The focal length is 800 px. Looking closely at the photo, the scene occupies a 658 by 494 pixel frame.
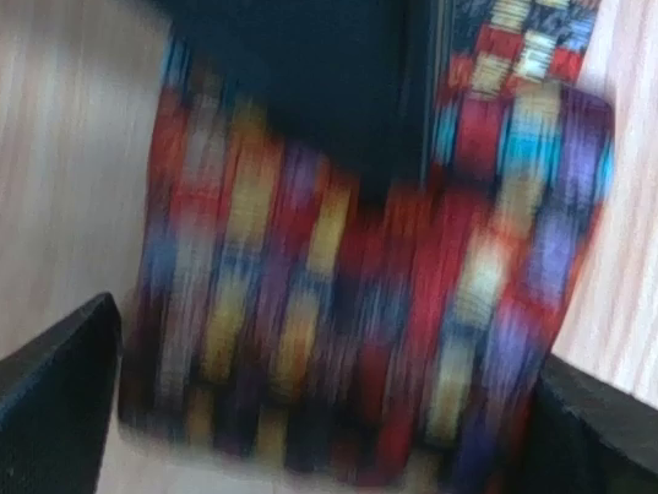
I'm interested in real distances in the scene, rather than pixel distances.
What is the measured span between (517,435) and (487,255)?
25 mm

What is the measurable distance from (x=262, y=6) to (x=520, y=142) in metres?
0.04

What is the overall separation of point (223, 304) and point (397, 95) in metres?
0.04

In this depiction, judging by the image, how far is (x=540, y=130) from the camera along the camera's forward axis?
0.11 meters

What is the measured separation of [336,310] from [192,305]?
20 millimetres

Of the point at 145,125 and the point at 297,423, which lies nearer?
the point at 297,423

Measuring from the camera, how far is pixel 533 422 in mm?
106

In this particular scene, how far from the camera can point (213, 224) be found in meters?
0.11

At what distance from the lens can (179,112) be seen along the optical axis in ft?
0.36

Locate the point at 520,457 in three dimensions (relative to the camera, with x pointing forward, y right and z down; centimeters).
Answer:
(11.0, 2.6, 2.8)

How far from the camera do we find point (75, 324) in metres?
0.13

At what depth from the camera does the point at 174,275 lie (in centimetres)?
11.0

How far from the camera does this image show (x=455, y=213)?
0.347 ft

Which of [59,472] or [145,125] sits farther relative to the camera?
[145,125]

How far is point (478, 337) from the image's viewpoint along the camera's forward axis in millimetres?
107

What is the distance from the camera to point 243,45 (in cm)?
9.8

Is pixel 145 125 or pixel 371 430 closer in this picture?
pixel 371 430

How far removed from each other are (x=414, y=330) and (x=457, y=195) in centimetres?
1.9

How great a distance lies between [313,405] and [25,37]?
88 mm

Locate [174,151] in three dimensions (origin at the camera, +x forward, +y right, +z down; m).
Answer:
(0.108, -0.021, -0.013)

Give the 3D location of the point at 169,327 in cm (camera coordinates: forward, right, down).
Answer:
(11.1, -2.2, 1.1)
